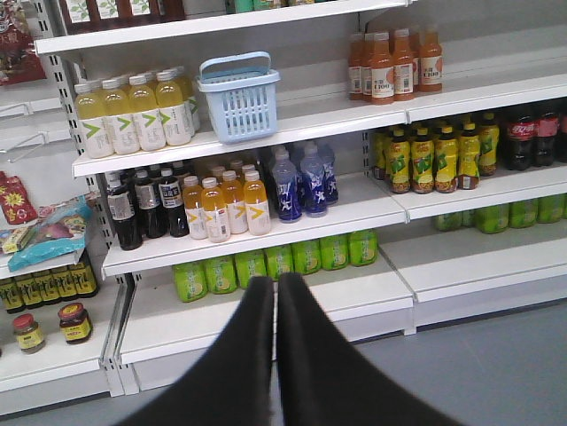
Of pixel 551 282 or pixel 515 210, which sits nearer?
pixel 551 282

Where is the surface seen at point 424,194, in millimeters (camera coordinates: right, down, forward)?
(476, -3, 1381)

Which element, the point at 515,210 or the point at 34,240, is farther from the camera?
the point at 515,210

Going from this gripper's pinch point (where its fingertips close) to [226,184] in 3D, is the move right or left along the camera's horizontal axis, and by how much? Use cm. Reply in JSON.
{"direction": "left", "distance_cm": 13.5}

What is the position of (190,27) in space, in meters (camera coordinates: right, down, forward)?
(-0.194, -0.388, 1.014)

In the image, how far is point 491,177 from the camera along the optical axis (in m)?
1.427

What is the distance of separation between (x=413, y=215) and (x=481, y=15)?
2.403 ft

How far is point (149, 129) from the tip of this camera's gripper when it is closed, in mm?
1044

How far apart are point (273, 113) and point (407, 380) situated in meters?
0.824

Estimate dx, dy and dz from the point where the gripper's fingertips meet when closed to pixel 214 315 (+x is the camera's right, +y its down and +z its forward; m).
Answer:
(-0.184, 0.342, 1.244)

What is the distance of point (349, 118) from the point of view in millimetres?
1189

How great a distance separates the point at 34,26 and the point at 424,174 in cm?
123.8

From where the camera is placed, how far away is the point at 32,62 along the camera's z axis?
50.34 inches

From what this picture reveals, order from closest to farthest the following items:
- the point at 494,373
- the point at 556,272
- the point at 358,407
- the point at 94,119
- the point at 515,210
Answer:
the point at 358,407 → the point at 94,119 → the point at 494,373 → the point at 556,272 → the point at 515,210

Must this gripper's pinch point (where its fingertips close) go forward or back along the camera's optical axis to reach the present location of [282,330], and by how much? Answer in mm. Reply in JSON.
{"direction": "back", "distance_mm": 22}

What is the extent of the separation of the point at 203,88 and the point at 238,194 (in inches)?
13.02

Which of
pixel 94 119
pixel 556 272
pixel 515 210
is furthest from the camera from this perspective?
pixel 515 210

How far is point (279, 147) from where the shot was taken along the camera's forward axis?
1256mm

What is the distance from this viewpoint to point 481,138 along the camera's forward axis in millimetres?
1401

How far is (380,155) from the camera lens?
58.89 inches

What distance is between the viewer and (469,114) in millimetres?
1338

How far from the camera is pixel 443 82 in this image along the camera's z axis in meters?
1.484

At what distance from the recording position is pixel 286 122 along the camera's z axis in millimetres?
1246

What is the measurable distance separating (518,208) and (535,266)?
260 mm

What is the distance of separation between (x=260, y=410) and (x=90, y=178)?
150.6cm

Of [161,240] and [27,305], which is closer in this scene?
[161,240]

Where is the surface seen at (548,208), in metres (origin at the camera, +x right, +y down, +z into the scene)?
(0.985, 0.043, 1.578)
